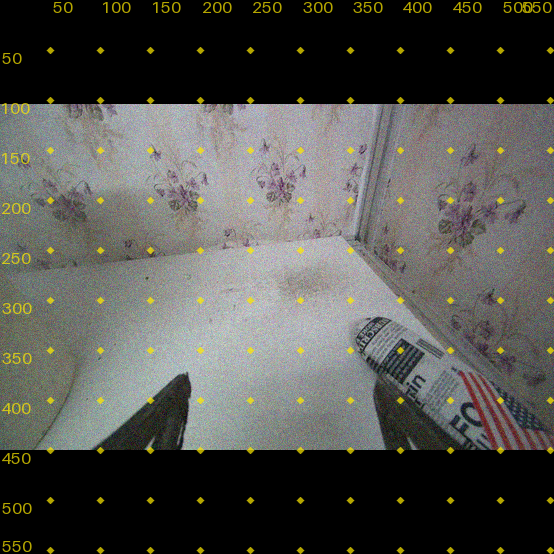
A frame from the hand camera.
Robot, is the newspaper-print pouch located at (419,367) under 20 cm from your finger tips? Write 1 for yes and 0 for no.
1
